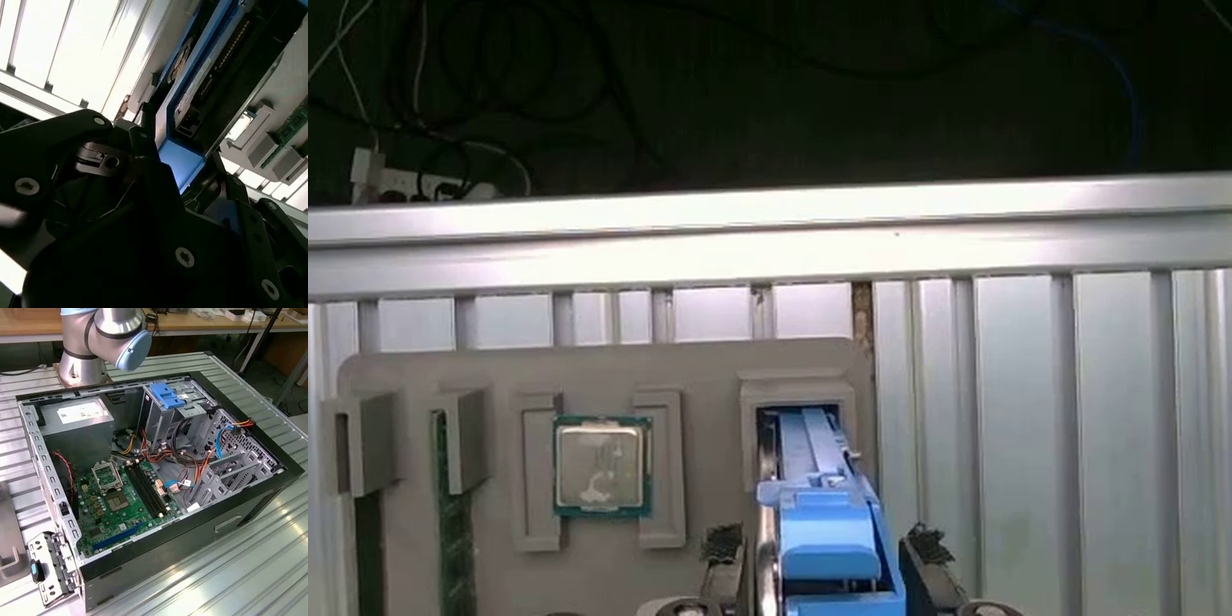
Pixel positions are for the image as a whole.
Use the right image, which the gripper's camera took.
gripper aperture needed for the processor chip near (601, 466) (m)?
0.036 m.

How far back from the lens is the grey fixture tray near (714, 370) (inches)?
10.7 in.

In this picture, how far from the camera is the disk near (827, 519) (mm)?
125 mm.

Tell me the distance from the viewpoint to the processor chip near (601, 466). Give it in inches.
10.2 in.

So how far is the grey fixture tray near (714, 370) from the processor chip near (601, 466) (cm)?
5.5 cm.

